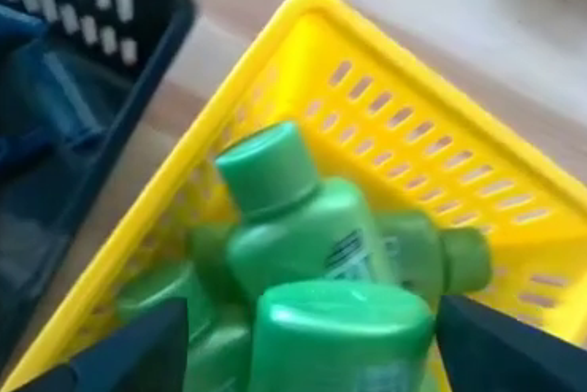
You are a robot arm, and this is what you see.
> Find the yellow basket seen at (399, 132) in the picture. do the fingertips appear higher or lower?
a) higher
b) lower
b) lower
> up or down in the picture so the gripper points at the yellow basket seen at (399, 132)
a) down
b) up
b) up
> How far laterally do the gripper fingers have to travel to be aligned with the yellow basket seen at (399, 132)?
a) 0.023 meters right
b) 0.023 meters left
a) 0.023 meters right
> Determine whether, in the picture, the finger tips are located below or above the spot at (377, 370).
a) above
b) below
a) above
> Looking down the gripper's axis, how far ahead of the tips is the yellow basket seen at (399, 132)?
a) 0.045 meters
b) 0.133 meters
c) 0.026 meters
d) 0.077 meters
a) 0.045 meters
